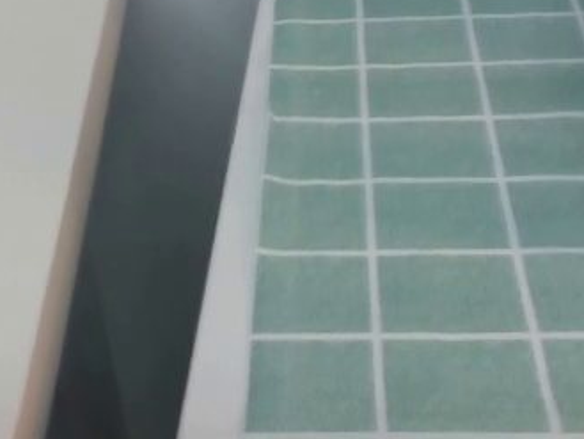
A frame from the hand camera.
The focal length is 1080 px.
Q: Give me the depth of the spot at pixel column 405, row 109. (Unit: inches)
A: approx. 17.9 inches
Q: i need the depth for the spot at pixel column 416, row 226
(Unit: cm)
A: approx. 39.6 centimetres
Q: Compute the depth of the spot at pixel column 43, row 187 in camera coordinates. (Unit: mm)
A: approx. 423 millimetres
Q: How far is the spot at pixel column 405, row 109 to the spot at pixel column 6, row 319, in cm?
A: approx. 18.8 centimetres
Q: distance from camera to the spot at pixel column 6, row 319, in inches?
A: approx. 14.4 inches
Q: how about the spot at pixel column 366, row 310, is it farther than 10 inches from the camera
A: yep
